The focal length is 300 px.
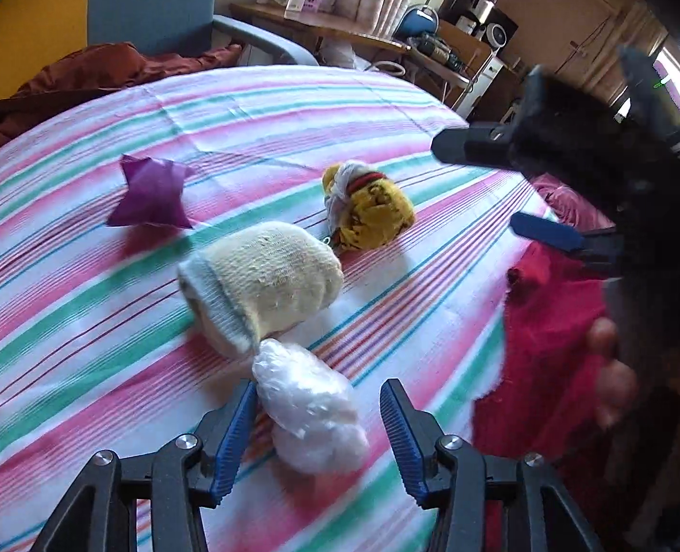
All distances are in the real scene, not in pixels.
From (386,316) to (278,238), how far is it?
0.088 metres

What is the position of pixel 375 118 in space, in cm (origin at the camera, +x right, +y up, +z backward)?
(5.0, 21.4, -35.8)

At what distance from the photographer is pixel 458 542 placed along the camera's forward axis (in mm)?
37

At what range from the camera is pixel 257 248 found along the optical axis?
0.429 feet

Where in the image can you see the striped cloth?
(61,307)

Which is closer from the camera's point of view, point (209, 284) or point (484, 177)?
point (209, 284)

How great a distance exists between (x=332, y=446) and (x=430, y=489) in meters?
0.054

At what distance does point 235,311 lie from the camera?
4.61 inches

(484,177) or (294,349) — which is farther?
(484,177)

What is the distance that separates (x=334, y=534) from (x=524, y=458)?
10.2 centimetres

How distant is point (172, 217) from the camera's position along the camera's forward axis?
0.156m

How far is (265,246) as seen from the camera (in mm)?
133

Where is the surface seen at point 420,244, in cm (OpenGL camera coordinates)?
(6.7, 2.7, -23.9)

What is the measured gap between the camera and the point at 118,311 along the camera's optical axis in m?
0.127

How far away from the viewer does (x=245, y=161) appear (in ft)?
0.742

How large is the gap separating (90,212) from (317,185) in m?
0.180

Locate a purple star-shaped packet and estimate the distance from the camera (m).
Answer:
(149, 194), 0.144 m

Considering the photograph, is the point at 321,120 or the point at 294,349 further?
the point at 321,120

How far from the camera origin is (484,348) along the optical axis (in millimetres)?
201
